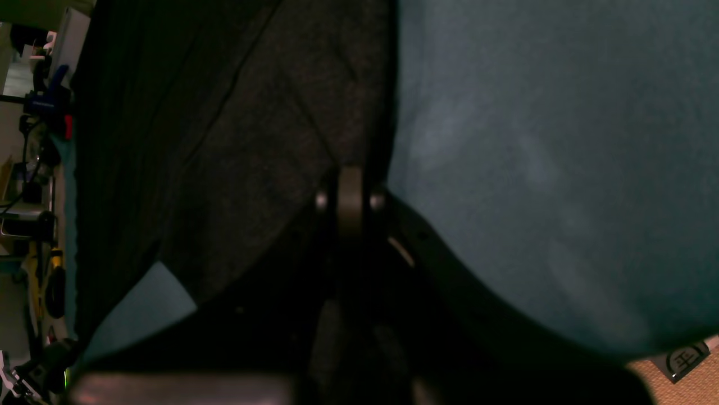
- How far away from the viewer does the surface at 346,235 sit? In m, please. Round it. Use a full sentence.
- Relative to the camera, the surface at 346,235 sits at a depth of 0.09 m.
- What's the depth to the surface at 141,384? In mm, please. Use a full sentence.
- From the lens, the surface at 141,384 is about 37 mm away.
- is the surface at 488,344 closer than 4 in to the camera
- Yes
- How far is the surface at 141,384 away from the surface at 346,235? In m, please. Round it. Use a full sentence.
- In the real scene, the surface at 141,384 and the surface at 346,235 are separated by 0.06 m, point to point.
